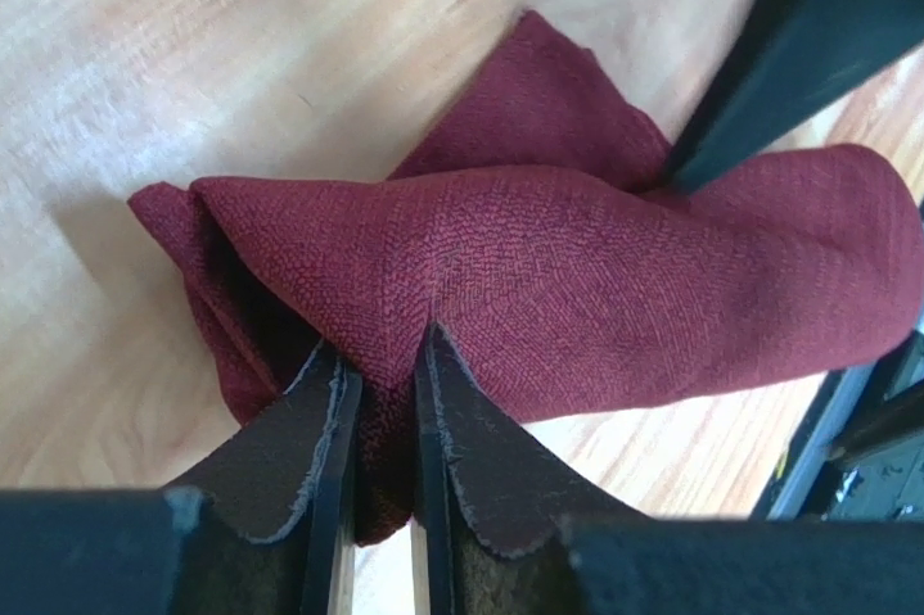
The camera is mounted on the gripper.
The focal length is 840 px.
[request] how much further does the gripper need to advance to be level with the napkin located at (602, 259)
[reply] Approx. 1.0 inches.
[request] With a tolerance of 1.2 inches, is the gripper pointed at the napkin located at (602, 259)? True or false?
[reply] False.
